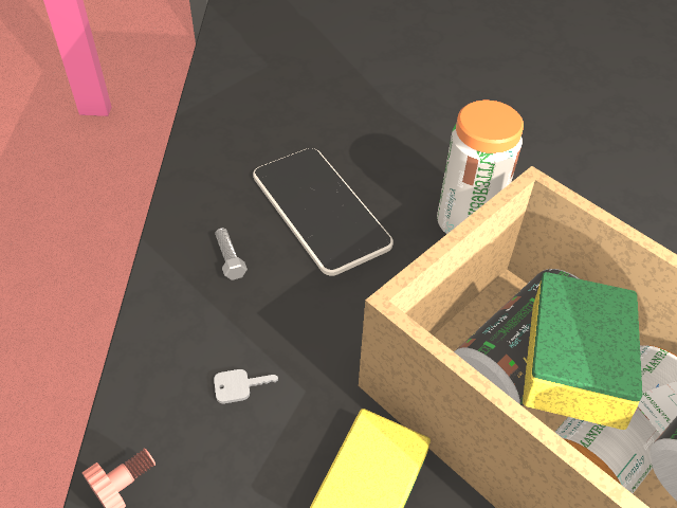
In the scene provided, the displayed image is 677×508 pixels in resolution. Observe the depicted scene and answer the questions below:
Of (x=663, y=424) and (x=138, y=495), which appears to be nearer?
(x=663, y=424)

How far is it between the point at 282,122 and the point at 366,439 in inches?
15.91

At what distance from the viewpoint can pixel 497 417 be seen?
18.90 inches

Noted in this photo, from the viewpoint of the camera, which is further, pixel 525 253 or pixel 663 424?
pixel 525 253

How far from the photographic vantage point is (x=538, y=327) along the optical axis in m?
0.519

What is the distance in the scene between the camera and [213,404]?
603mm

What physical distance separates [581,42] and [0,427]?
1358 millimetres

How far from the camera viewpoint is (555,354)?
500 mm

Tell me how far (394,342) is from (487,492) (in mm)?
136

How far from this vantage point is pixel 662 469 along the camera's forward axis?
461 millimetres

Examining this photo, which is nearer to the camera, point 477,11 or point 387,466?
point 387,466

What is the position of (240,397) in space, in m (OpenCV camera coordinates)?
(-0.080, 0.117, 0.604)

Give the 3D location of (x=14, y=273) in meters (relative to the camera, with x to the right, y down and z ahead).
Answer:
(-0.801, 0.048, 1.834)

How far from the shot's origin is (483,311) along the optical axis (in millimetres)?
665

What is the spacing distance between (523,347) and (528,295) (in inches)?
2.14

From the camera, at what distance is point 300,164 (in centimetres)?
77.5

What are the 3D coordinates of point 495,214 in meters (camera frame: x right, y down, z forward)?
(0.124, -0.031, 0.585)

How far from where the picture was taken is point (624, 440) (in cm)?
51.7

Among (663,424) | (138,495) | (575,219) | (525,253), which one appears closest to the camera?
(663,424)

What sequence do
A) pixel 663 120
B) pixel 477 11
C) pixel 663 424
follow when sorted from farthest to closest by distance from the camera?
pixel 477 11
pixel 663 120
pixel 663 424

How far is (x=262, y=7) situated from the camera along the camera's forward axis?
0.977m

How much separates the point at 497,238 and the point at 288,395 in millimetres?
218

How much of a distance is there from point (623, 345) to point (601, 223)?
0.369 ft
